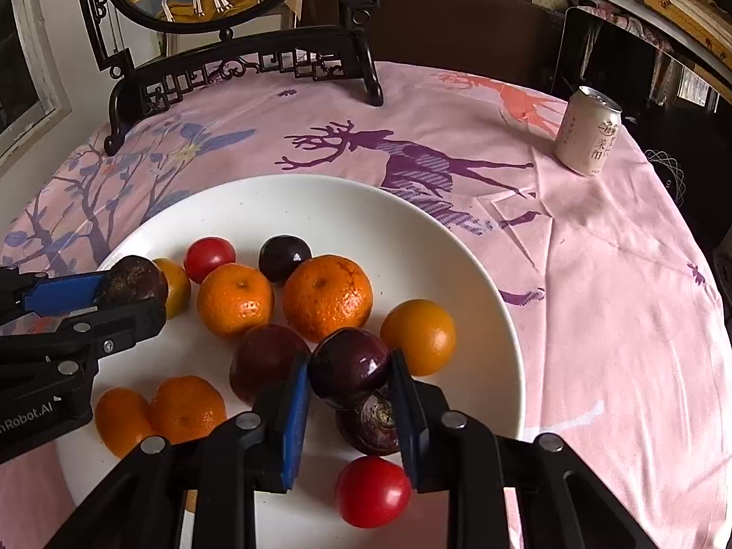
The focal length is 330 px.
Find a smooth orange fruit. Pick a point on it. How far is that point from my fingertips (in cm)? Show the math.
Where the fingertips would meet: pixel (355, 366), depth ≈ 12.9 cm
Smooth orange fruit: pixel (418, 336), depth ≈ 13.8 cm
Ahead = object depth - fingertip depth = 13.8 - 12.9 = 0.9 cm
Right of the fingertips ≈ 2.8 cm
Down from the fingertips ≈ -1.1 cm
Straight-line distance = √(ahead² + right² + down²) = √(0.9² + 2.8² + (-1.1)²) = 3.1 cm
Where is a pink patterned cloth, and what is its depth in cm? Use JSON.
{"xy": [594, 270], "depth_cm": 19.7}
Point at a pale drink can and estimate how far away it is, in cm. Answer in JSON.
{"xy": [588, 129], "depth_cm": 24.0}
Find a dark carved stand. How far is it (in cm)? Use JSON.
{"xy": [245, 63], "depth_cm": 36.0}
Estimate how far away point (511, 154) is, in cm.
28.9
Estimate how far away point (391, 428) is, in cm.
12.7
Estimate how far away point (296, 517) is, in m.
0.118
